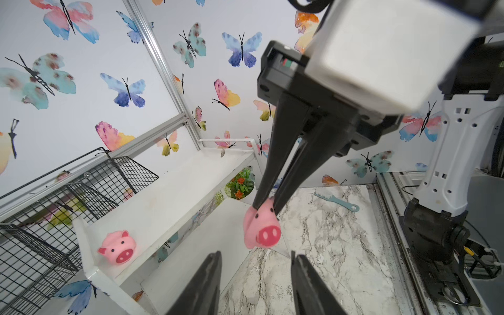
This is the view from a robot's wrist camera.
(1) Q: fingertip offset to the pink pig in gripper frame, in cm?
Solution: Right by 0.5cm, up by 0.3cm, forward by 1.9cm.
